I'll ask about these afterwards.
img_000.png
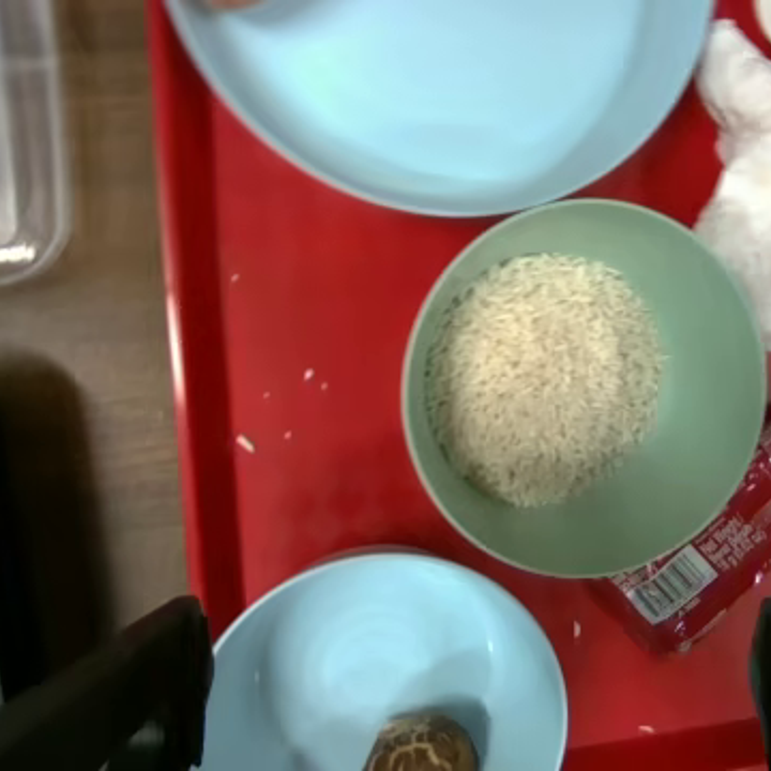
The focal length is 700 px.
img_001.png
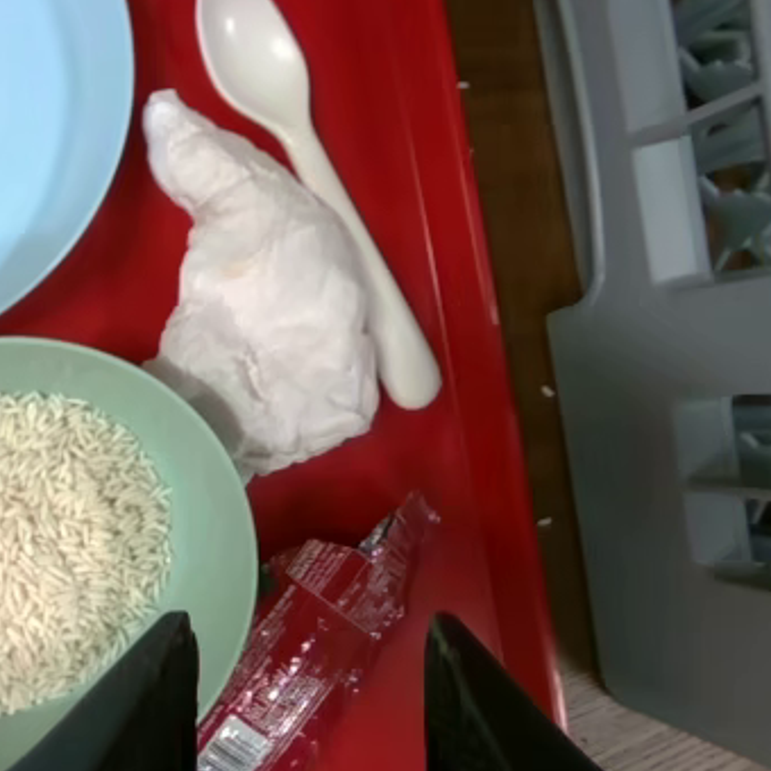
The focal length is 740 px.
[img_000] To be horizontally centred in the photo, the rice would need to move left.
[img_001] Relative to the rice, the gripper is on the right.
